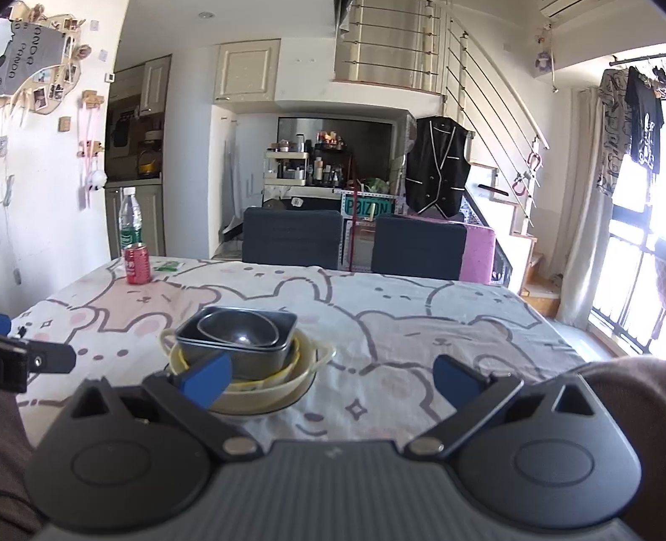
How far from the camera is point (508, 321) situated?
62.5 cm

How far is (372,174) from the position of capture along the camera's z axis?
2563 millimetres

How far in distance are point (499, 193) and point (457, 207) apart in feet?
1.32

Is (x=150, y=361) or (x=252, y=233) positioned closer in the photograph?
(x=150, y=361)

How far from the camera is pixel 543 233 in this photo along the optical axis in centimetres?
262.5

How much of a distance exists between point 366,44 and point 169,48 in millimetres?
1532

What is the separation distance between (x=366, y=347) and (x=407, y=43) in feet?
8.21

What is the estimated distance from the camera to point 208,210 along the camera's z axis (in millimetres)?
2289

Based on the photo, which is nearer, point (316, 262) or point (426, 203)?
point (316, 262)

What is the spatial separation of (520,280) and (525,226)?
46.7 cm

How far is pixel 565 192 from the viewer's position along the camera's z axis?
2453mm

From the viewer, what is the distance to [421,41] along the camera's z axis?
1937 mm

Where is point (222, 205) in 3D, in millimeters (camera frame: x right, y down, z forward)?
(-945, -563, 2542)

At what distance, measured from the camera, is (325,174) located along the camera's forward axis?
2278 mm

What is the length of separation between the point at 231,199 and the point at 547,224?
3063mm

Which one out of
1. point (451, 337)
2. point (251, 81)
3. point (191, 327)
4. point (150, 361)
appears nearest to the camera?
point (191, 327)

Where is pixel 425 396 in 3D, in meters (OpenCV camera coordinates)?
(0.127, 0.173, 0.393)

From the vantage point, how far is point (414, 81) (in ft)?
6.92

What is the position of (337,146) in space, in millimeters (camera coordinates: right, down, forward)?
(34, -928, 2215)

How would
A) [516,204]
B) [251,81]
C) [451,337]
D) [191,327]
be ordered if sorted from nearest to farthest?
[191,327], [451,337], [251,81], [516,204]

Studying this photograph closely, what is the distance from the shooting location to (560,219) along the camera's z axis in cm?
255.1

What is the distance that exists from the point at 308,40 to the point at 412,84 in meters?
0.90
